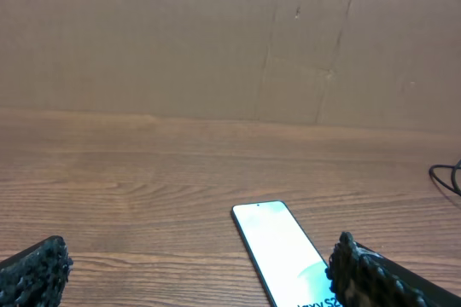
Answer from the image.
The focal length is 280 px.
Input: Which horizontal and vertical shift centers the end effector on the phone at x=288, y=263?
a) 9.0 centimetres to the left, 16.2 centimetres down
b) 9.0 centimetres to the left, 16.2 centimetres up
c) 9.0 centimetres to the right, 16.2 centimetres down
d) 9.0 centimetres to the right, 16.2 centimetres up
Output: c)
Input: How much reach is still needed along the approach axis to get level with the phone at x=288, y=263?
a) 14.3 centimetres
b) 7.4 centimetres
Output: a)
